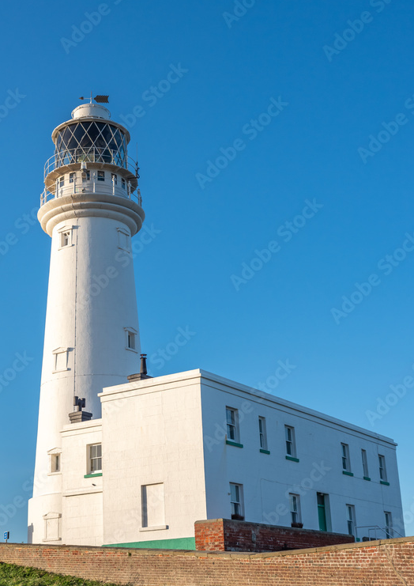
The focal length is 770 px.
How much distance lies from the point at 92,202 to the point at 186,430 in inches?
519

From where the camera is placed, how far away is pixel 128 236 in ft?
116

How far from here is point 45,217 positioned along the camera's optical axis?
3559 cm

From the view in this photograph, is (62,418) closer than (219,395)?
No

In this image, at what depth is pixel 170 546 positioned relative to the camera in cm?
2456

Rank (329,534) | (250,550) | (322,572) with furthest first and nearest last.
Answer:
(329,534)
(250,550)
(322,572)

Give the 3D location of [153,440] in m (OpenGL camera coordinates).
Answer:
(-1.79, -4.93, -25.95)

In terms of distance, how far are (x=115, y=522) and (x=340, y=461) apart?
10505 millimetres

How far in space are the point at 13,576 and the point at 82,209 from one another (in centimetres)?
1672

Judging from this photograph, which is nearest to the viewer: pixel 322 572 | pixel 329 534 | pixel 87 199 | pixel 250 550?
pixel 322 572

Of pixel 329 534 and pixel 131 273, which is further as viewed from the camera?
pixel 131 273

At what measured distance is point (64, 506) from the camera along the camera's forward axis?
28.5 m

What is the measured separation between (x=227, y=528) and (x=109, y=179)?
61.2 feet

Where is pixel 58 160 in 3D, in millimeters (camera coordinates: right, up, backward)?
(-7018, 6287, -36237)

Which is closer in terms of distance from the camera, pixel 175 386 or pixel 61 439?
pixel 175 386

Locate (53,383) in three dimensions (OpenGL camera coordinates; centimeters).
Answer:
(-640, -374, -3208)

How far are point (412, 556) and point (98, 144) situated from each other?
24778 millimetres

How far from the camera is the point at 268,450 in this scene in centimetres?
2764

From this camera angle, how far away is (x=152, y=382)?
86.9ft

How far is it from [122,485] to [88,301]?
365 inches

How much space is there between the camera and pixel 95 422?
28.4 metres

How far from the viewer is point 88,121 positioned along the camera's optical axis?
36.2 metres

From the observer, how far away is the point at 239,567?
1930 centimetres
